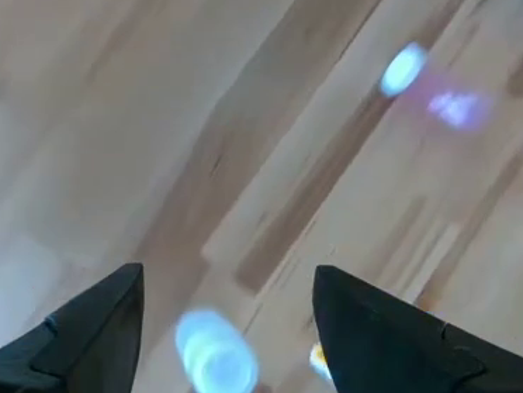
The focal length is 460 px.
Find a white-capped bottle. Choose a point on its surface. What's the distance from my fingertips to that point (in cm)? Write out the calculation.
Where the fingertips would meet: pixel (238, 288), depth ≈ 11.0 cm
White-capped bottle: pixel (215, 357), depth ≈ 21.2 cm
Forward = object depth − fingertip depth = 21.2 − 11.0 = 10.2 cm
Right of the fingertips ≈ -0.1 cm
Down from the fingertips ≈ 5.0 cm
Total distance = √(forward² + right² + down²) = √(10.2² + (-0.1)² + 5.0²) = 11.4 cm
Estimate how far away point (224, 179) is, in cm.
27.2
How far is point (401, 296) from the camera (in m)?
0.291
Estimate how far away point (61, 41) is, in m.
0.256
